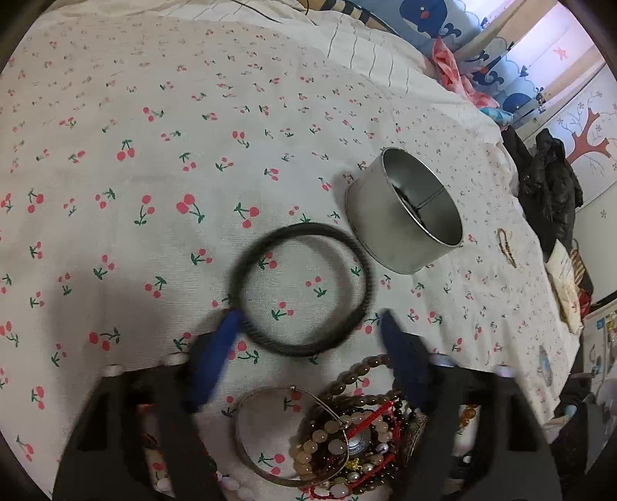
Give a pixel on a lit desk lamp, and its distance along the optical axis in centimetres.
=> not in frame
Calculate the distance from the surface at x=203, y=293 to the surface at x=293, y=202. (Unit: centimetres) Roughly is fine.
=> approximately 8cm
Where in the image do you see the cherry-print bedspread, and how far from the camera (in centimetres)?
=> x=154, y=154, 12cm
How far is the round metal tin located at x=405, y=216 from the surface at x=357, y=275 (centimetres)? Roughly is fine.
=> approximately 5cm
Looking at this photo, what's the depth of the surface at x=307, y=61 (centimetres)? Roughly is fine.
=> approximately 28cm
